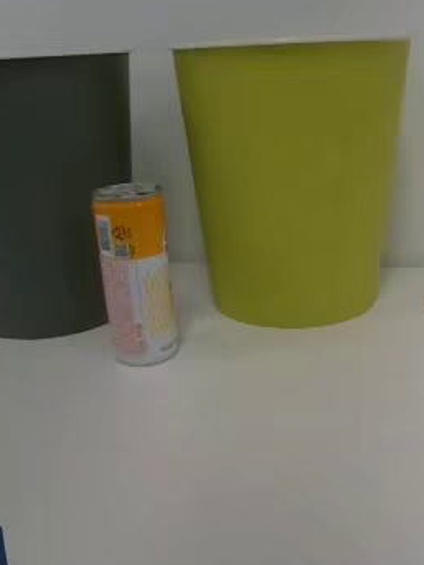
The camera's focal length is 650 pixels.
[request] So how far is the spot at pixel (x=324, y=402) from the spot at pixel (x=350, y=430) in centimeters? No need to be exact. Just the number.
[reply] 4
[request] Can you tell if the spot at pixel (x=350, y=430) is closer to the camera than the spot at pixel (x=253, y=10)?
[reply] yes
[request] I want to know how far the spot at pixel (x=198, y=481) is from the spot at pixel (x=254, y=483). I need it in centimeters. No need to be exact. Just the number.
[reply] 3
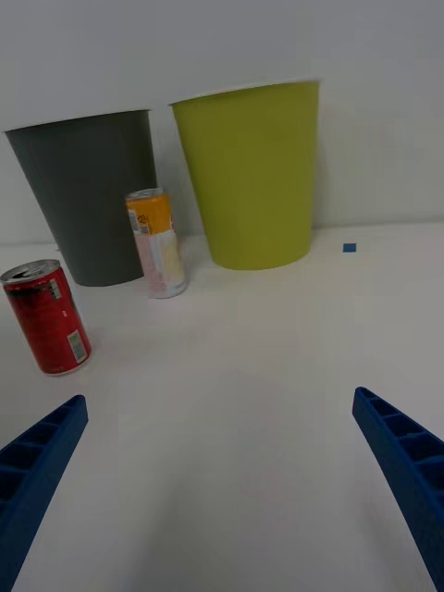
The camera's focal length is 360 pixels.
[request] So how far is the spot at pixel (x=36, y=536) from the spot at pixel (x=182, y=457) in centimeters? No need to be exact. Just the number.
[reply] 10
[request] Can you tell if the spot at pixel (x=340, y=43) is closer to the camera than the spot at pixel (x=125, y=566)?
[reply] no
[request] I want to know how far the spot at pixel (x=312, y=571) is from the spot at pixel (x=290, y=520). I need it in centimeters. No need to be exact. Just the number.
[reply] 3
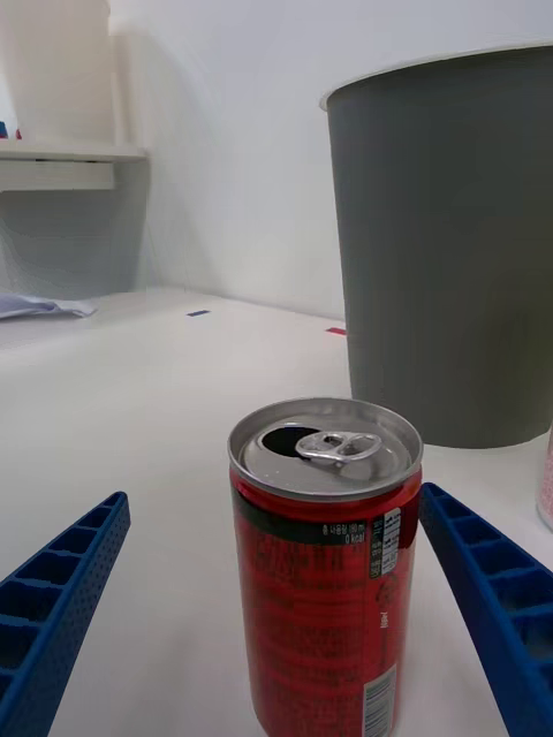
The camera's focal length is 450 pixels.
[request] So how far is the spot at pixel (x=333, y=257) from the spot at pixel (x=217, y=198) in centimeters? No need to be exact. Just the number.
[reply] 26
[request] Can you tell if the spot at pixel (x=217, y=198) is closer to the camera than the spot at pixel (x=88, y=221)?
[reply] yes
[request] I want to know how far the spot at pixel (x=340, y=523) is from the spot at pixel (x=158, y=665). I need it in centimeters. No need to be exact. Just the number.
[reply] 12
